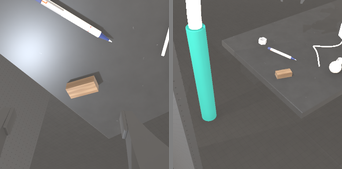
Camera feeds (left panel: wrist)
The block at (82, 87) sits 371 millimetres from the camera.
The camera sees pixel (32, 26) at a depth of 319 millimetres.
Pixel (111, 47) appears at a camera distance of 336 millimetres.
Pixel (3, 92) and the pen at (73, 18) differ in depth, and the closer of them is the pen at (73, 18).
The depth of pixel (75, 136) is 1514 millimetres.
